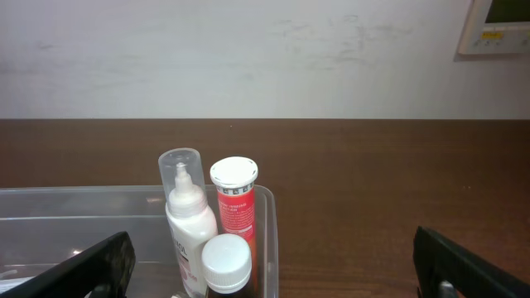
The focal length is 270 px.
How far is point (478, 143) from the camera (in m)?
0.509
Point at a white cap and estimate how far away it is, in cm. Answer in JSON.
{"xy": [227, 259], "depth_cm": 15.8}
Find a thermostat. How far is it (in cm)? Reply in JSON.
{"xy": [495, 34], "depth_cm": 52.4}
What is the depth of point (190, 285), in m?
0.230
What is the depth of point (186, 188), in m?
0.197
